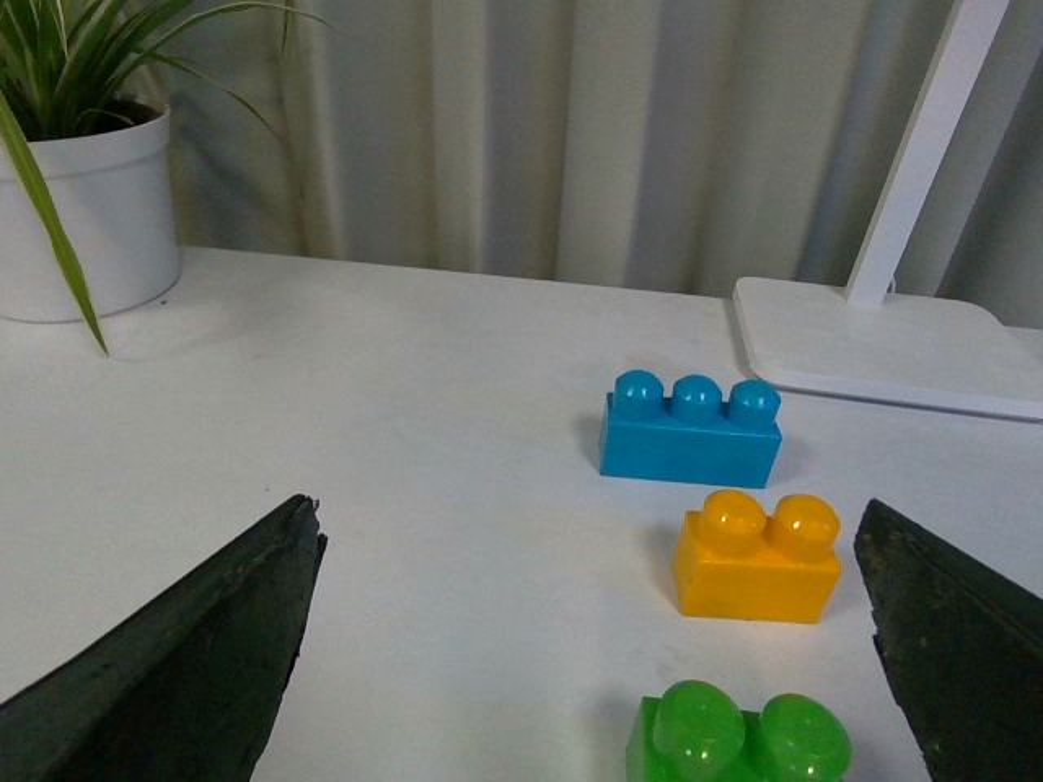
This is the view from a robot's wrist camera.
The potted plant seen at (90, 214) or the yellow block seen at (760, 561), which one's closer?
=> yellow block
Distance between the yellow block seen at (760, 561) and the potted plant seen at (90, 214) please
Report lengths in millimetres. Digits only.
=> 490
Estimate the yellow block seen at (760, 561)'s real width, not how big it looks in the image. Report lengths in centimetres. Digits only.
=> 7.2
